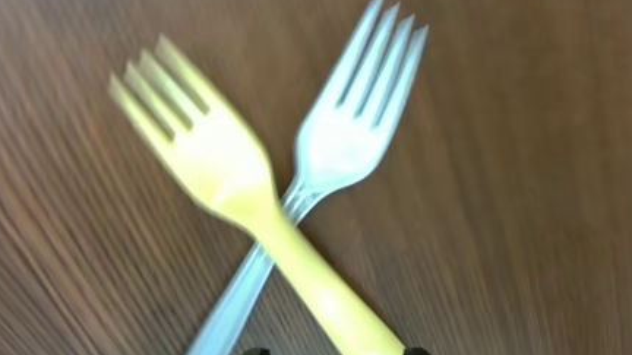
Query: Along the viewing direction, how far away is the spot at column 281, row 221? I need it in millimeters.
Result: approximately 150 millimeters
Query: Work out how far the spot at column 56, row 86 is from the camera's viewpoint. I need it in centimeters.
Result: approximately 13.3 centimeters
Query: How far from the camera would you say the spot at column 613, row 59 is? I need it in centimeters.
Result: approximately 18.4 centimeters
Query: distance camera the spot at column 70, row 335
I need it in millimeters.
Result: approximately 151 millimeters
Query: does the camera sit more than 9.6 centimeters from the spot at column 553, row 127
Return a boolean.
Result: true
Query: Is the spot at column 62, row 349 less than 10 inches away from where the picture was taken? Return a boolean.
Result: true
